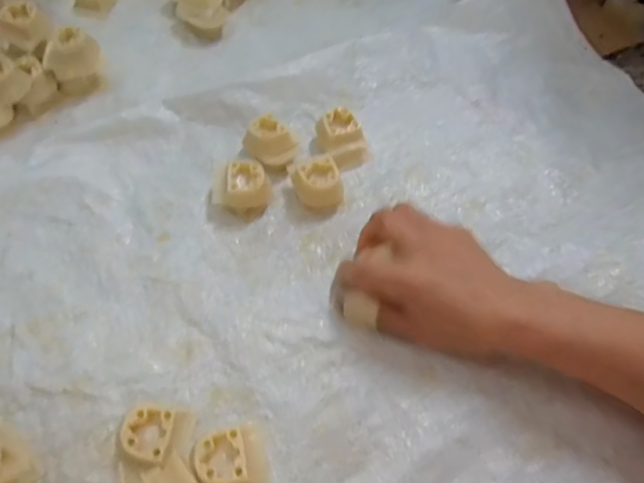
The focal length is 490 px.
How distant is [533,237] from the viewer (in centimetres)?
40.2

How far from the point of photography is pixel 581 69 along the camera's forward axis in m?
0.520

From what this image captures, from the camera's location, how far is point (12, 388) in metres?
0.307

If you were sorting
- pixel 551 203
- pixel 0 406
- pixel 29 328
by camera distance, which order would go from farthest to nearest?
pixel 551 203 > pixel 29 328 > pixel 0 406

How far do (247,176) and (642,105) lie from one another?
1.295 ft

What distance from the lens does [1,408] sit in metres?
0.300

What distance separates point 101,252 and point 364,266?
0.204 metres

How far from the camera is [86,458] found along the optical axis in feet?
0.956

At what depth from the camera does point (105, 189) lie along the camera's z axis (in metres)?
0.393

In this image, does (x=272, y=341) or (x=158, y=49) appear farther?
(x=158, y=49)

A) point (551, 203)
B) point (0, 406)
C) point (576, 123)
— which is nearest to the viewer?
point (0, 406)

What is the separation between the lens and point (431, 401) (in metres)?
0.325

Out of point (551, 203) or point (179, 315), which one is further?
point (551, 203)

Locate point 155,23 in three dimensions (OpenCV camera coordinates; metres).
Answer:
(-0.187, -0.244, 0.531)

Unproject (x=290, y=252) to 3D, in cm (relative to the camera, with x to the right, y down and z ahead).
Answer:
(-2.5, 0.8, 38.2)

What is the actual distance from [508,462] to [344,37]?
1.409ft

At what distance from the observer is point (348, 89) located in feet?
1.567

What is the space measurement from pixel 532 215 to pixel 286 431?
0.267 metres

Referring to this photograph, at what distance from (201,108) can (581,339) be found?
34.8 centimetres

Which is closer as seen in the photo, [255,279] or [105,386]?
[105,386]

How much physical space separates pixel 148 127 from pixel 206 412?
256 millimetres

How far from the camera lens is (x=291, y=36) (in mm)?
535

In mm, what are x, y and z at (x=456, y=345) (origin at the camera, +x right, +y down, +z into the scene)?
(86, 67, 322)
